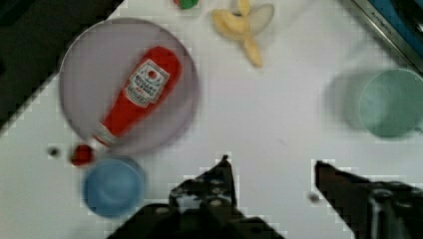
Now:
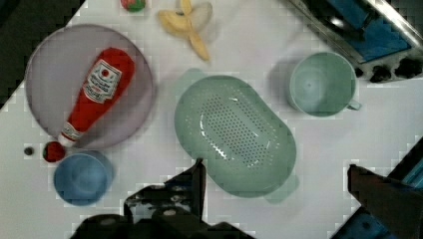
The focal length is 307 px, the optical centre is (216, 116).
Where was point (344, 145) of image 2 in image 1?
[287, 130]
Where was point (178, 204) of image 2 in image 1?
on the gripper
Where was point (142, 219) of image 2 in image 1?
on the gripper
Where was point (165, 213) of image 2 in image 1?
on the gripper
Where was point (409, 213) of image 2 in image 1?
on the gripper
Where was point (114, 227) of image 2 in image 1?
on the gripper
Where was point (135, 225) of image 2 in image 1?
on the gripper
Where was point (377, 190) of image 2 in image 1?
on the gripper
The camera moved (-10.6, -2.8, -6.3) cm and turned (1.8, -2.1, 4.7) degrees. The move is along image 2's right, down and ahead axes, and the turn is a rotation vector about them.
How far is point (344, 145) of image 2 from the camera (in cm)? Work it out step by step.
Same point in image 1: (287, 130)
Lens distortion: small
With the camera's turn undone = (287, 130) rotated by (-1.8, 2.1, -4.7) degrees = (300, 133)
Shift in x = 300 - 344 = -44 px
Pixels from centre = 300 - 216 = 84 px
Depth = (focal length * move right - pixels from centre * move ahead) / shift = (307 * (-10.6) - 84 * (-6.3)) / (-44) = (-3254.2 - (-529.2)) / (-44) = -2725 / (-44) = 61.9 cm
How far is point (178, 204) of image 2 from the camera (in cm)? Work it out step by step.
Same point in image 1: it moves with the camera, so can't triangulate
Depth by eye ≈ 10.6 cm
